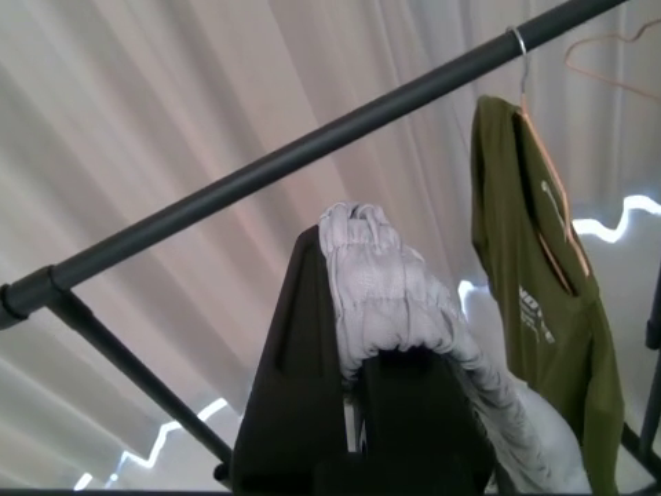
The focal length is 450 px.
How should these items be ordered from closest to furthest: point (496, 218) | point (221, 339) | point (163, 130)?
1. point (496, 218)
2. point (163, 130)
3. point (221, 339)

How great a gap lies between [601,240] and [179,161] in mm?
1437

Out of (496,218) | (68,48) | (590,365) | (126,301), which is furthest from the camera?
(126,301)

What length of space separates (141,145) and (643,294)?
1514mm

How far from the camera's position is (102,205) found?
1060 mm

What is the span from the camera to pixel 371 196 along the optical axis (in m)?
1.319

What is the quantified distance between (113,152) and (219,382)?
2.881 feet

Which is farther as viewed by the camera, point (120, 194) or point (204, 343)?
point (204, 343)

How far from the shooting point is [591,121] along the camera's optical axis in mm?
1404

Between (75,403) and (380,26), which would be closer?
(380,26)

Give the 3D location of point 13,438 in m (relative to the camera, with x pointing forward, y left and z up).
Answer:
(1.331, 1.015, -0.612)

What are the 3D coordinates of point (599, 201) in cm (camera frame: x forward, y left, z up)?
(160.5, -92.1, 15.8)

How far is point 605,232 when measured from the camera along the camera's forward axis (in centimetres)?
164.1

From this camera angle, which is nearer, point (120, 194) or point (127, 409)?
point (120, 194)

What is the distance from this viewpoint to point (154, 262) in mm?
1210

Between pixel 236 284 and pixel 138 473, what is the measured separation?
83.5 cm

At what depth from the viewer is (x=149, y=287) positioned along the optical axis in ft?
4.070

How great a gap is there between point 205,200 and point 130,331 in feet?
3.677

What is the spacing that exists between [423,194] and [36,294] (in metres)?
1.163

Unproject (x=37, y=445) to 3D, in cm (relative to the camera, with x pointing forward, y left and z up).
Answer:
(138.3, 96.6, -65.5)

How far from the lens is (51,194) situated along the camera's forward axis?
3.238 feet

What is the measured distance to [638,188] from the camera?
5.342 feet

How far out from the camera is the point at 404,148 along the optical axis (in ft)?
4.127
